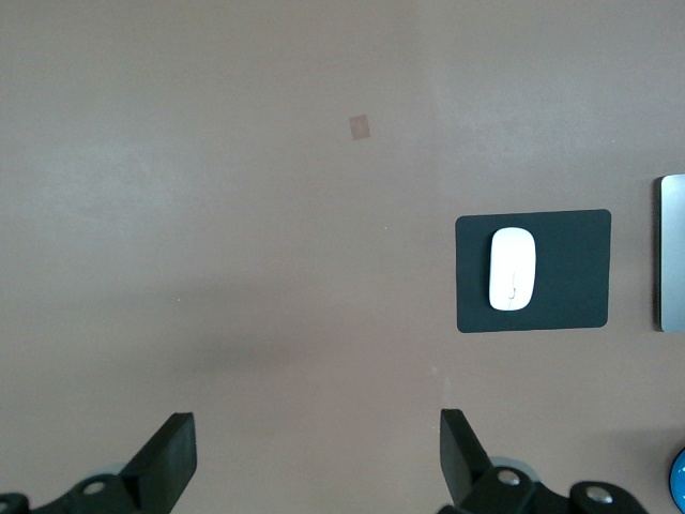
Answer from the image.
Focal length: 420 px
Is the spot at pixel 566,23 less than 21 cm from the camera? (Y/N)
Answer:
N.
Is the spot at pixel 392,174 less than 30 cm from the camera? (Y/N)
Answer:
N.
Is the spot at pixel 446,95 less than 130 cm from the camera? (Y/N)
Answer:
Y.
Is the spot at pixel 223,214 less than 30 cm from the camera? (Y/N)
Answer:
N.
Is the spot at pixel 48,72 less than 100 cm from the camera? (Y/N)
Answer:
Y.
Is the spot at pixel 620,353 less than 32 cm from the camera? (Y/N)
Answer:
N.
